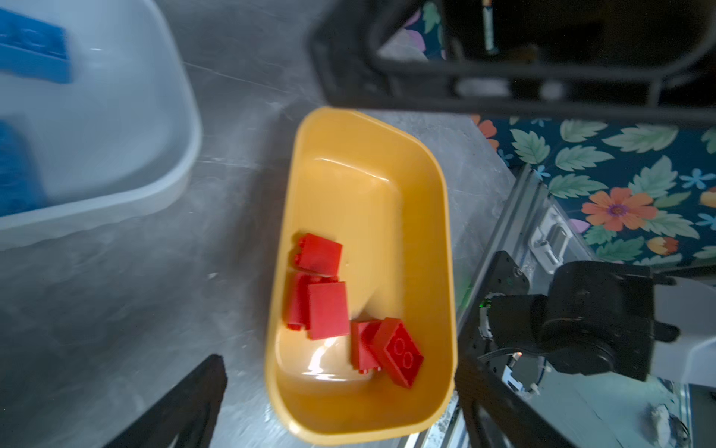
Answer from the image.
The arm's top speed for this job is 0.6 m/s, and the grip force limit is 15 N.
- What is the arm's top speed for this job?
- The arm's top speed for this job is 0.6 m/s.
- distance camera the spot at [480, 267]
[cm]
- Depth: 35 cm.
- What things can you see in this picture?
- There are red bricks in a yellow tub, a white tub with blue bricks, a grey surface, black robot parts and a dark floral-patterned covering.
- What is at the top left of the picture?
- A white tub holding blue bricks
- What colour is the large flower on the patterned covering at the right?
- The large flower is orange.
